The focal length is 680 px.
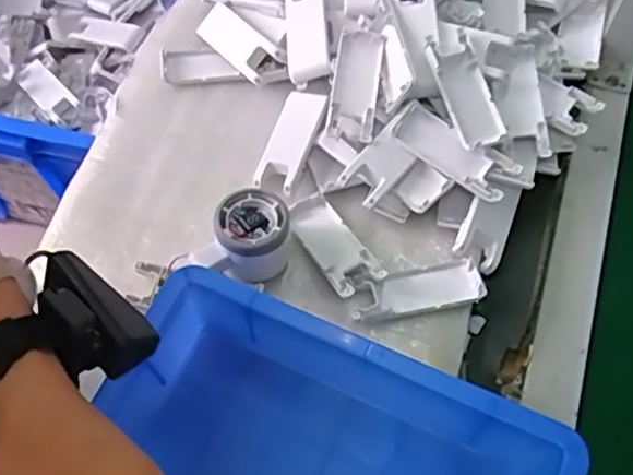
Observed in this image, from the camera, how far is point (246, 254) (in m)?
0.51

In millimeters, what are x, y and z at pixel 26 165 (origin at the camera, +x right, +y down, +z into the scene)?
(-319, -79, 738)

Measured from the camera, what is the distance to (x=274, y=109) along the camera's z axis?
62.8 centimetres

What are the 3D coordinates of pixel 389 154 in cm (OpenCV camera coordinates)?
(5.9, -6.8, 56.2)

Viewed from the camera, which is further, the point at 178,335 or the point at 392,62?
the point at 392,62

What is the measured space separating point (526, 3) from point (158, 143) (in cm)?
36.4

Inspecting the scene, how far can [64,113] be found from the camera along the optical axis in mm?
787

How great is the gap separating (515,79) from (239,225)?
274 mm

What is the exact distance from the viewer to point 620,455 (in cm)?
56.7

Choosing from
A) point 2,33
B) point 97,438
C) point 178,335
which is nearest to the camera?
point 97,438

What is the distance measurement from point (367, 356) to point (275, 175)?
0.21 meters

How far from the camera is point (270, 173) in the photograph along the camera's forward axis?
588mm

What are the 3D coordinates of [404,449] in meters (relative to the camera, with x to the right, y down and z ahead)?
(0.061, 0.147, 0.472)

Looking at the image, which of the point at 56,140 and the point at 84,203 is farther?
the point at 56,140

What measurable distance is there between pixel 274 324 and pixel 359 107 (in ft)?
0.72

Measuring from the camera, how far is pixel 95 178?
0.61 metres

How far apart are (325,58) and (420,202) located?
0.16m

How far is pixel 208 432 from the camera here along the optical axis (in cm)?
48.5

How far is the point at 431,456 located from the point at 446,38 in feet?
1.10

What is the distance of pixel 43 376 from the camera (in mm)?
315

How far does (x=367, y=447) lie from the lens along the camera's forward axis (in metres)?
0.47

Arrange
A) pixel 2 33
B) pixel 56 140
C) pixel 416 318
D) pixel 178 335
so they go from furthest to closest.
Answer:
1. pixel 2 33
2. pixel 56 140
3. pixel 416 318
4. pixel 178 335

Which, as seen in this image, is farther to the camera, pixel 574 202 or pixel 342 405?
pixel 574 202
